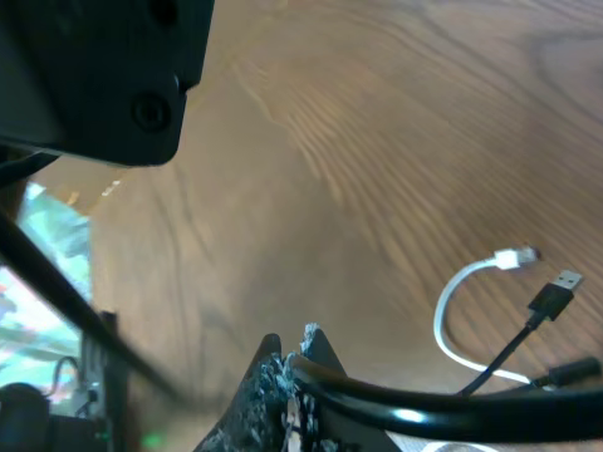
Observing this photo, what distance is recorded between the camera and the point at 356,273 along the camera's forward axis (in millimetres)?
409

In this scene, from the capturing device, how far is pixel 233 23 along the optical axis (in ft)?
2.616

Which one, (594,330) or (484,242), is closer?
(594,330)

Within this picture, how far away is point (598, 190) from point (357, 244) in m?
0.205

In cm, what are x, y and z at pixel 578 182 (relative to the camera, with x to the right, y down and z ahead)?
(21.8, -3.4, 32.8)

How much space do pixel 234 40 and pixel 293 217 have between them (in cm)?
50.1

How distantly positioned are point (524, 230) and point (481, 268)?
0.147ft

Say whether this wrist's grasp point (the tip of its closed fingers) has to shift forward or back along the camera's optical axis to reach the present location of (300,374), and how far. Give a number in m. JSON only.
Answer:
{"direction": "back", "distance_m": 0.021}

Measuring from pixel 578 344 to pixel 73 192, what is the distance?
943mm

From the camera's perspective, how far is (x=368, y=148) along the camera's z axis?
1.564ft

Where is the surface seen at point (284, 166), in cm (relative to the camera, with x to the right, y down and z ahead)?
(-2.4, -8.1, 55.4)

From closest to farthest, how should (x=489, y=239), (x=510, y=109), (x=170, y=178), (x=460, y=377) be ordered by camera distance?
(x=460, y=377), (x=489, y=239), (x=510, y=109), (x=170, y=178)

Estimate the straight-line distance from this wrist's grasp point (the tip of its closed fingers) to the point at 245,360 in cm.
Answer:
36.6

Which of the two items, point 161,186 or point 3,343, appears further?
point 3,343

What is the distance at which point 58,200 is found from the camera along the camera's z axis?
897mm

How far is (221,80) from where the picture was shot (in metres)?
0.795

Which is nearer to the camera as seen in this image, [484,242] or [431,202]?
[484,242]

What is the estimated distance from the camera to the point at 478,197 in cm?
37.1

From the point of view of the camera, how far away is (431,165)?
1.364 feet

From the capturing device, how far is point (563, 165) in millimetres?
341

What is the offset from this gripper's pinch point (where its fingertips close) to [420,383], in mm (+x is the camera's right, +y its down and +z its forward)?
(98, 90, 231)

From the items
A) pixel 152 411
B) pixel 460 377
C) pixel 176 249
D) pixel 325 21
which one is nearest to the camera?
pixel 460 377

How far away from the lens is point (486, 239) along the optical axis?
349mm

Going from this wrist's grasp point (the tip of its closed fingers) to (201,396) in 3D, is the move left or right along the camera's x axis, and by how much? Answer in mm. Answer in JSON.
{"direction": "left", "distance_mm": 108}

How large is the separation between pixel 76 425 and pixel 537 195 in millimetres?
557

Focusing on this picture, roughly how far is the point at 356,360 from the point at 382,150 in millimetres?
232

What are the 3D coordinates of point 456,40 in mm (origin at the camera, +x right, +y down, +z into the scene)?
(179, -214, 475)
